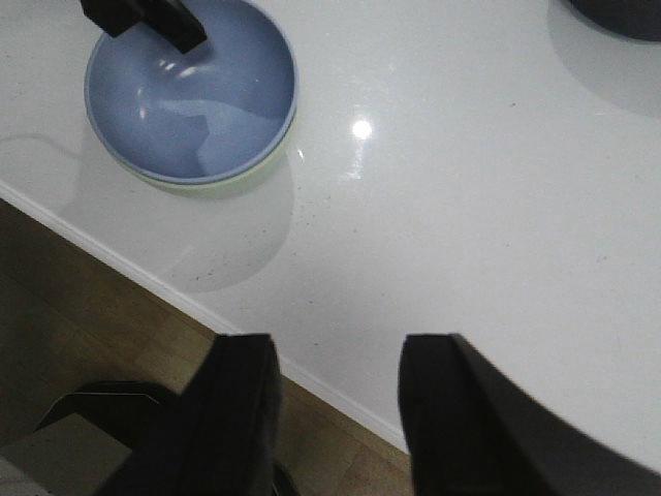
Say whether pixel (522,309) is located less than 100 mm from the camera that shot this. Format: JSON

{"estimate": false}

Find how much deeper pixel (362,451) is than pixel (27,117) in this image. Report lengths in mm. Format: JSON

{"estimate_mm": 634}

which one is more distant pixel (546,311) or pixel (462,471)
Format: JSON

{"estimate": "pixel (546,311)"}

